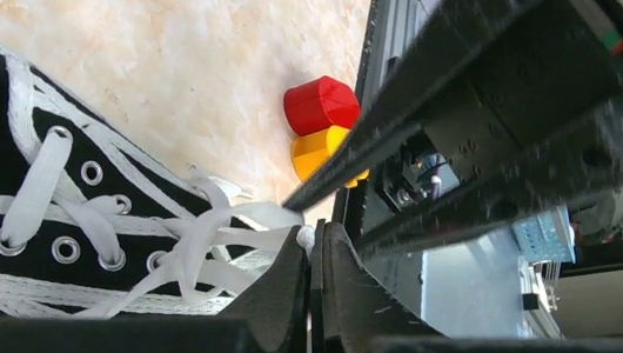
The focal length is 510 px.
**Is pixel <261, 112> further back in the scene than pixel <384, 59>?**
no

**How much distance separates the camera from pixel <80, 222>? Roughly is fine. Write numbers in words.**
sixteen centimetres

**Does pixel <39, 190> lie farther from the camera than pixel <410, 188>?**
no

